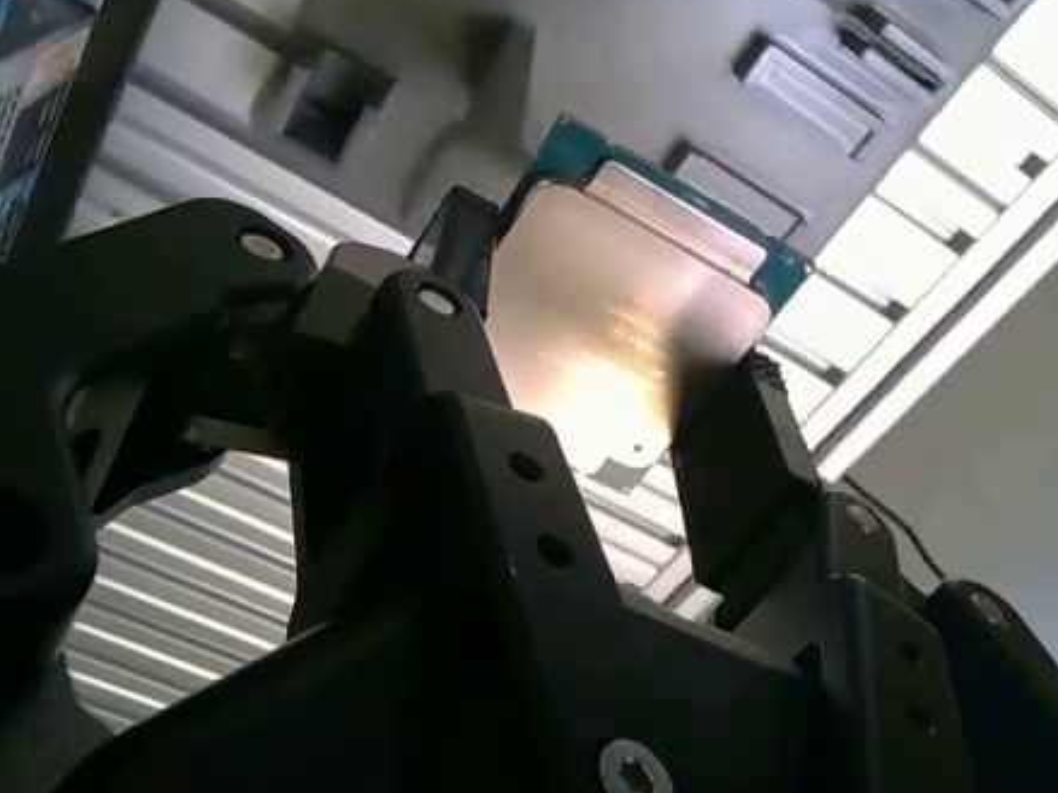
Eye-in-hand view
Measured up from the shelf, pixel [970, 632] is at 27.9 cm.
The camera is 35.1 cm above the shelf.
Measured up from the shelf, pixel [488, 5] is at 0.0 cm.
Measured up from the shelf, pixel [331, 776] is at 31.3 cm.
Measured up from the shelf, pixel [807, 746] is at 30.1 cm.
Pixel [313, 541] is 27.9 cm above the shelf.
